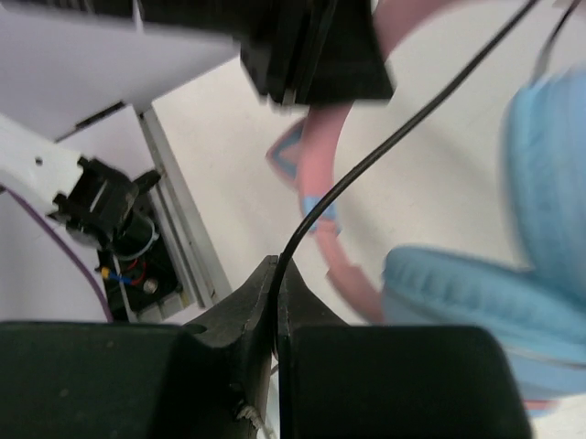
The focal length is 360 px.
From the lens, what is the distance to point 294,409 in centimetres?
3.0

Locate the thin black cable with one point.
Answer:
(366, 160)

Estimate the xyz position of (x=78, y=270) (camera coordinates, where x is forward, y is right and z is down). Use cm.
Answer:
(50.6, -30.6, 6.5)

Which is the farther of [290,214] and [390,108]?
[390,108]

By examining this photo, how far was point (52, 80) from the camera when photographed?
1.894 feet

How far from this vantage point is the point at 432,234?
0.42m

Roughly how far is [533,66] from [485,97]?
3.42 inches

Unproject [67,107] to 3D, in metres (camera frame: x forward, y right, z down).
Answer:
(0.619, -0.395, -0.205)

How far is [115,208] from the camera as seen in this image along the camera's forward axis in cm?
39.3

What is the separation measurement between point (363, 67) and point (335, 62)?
21 millimetres

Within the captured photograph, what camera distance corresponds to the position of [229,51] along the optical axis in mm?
679

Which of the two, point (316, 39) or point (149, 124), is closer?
point (316, 39)

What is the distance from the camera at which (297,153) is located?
239 mm

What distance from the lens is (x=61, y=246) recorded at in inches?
20.63

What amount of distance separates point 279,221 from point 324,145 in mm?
247

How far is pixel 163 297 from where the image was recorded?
45.1 cm

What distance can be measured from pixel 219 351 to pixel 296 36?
158 millimetres

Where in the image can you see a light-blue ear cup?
(476,293)

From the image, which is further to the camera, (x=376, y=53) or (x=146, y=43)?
(x=146, y=43)
